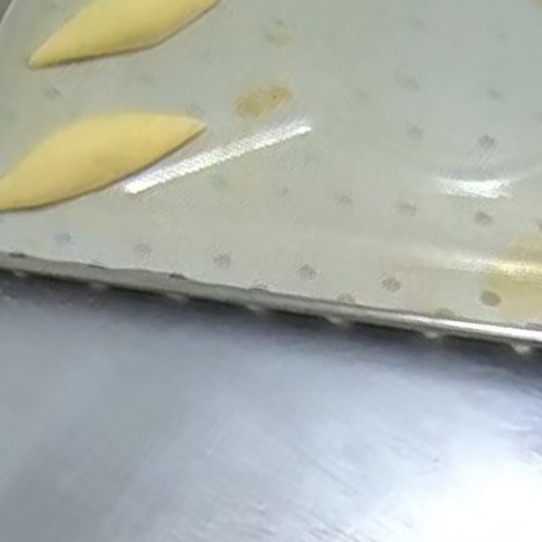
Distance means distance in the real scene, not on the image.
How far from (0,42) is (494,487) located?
1.251ft

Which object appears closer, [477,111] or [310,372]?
[310,372]

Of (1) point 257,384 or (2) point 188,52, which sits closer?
(1) point 257,384

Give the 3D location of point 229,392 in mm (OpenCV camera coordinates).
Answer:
(-21, 61, 460)

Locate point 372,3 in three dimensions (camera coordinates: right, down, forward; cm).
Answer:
(6.4, -17.1, 59.7)

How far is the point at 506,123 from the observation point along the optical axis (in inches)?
21.73

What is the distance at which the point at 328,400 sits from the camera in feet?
1.510

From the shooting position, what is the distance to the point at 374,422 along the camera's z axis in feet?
1.500

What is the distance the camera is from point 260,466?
444 mm

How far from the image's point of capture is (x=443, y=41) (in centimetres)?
58.2

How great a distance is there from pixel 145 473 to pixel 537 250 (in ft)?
0.782

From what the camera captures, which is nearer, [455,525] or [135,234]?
[455,525]

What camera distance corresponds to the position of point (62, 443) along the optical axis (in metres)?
0.439

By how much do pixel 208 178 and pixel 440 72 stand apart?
160 millimetres

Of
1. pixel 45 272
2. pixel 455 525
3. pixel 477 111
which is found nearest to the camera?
pixel 455 525

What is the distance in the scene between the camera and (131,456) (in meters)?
0.441

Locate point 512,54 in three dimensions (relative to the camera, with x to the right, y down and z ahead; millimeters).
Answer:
(147, -133, 583)

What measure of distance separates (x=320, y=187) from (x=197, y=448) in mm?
170

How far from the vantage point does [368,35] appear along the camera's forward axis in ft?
1.922

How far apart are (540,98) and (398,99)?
0.082m

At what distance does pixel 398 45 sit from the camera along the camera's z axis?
22.95 inches

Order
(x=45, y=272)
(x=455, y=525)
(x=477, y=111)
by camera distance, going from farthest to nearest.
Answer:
(x=477, y=111) > (x=45, y=272) > (x=455, y=525)

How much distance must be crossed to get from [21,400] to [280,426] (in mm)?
131
